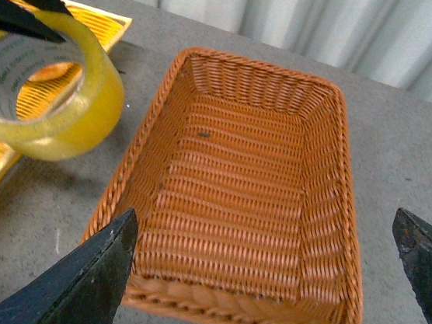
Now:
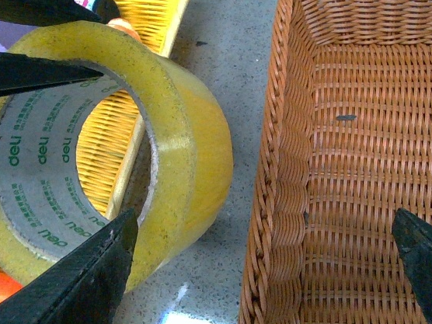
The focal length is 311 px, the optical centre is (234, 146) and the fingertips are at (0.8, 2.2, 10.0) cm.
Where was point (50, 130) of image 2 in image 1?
[13, 67]
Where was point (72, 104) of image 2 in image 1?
[33, 58]
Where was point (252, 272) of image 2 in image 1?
[111, 191]
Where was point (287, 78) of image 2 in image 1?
[169, 96]
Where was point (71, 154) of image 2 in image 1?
[17, 89]
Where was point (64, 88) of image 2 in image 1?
[36, 44]
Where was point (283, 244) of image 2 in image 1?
[139, 189]
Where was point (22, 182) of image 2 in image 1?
out of view
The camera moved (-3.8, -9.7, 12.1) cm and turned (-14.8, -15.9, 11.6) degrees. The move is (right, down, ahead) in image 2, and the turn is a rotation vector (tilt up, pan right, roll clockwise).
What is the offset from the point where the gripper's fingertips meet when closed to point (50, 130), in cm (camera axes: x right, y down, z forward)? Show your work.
In image 1: (13, 67)
Lens distortion: small
Without the rotation = (13, 67) rotated by (14.8, 15.9, -11.6) degrees = (95, 30)
Parallax in y = 30 − 130 = -100 px
Pixels from centre = 30 − 146 = -116 px
Depth = (focal length × move down − pixels from centre × move ahead) ÷ parallax = (311 × (-9.7) − (-116) × 12.1) ÷ (-100) = (-3016.7 − (-1403.6)) ÷ (-100) = -1613.1 ÷ (-100) = 16.1 cm
Right of the camera = (x − centre x) × depth ÷ focal length = (50 − 234) × 16.1 ÷ 311 = -9.5 cm
Down from the camera = (y − centre y) × depth ÷ focal length = (130 − 146) × 16.1 ÷ 311 = -0.8 cm
From the fingertips = (right, down, depth) − fingertips = (-9.5, -0.8, 16.1) − (0.8, 2.2, 10.0) = (-10.3, -3.0, 6.1) cm
Between the fingers? no
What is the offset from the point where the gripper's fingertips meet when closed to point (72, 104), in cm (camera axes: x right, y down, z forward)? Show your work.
In image 1: (33, 58)
Lens distortion: small
Without the rotation = (33, 58) rotated by (14.8, 15.9, -11.6) degrees = (107, 16)
Parallax in y = 16 − 104 = -88 px
Pixels from centre = 16 − 146 = -130 px
Depth = (focal length × move down − pixels from centre × move ahead) ÷ parallax = (311 × (-9.7) − (-130) × 12.1) ÷ (-88) = (-3016.7 − (-1573)) ÷ (-88) = -1443.7 ÷ (-88) = 16.4 cm
Right of the camera = (x − centre x) × depth ÷ focal length = (72 − 234) × 16.4 ÷ 311 = -8.5 cm
Down from the camera = (y − centre y) × depth ÷ focal length = (104 − 146) × 16.4 ÷ 311 = -2.2 cm
From the fingertips = (right, down, depth) − fingertips = (-8.5, -2.2, 16.4) − (0.8, 2.2, 10.0) = (-9.3, -4.4, 6.4) cm
Between the fingers? no
